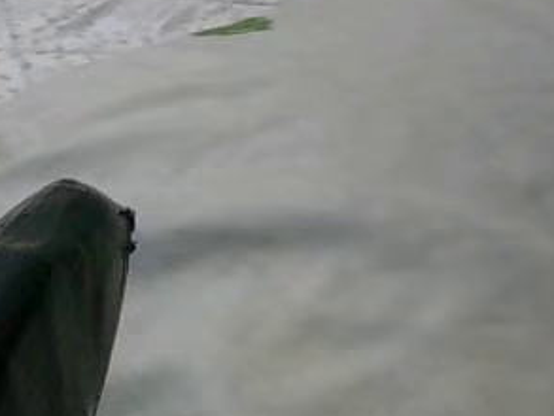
> Less than 5.1 centimeters from the camera: is that where point x=99, y=237 is?
No.
> Less than 50 centimeters from the camera: is that where point x=386, y=339 is?
Yes.
> Less than 20 centimeters from the camera: is that where point x=416, y=70 is?
No.
> Less than 9.8 centimeters from the camera: is that where point x=224, y=280 is?
No.
> Less than 50 centimeters from the camera: is that where point x=197, y=86 is?
Yes.
> Less than 10 centimeters from the camera: is that where point x=379, y=273 is?
No.
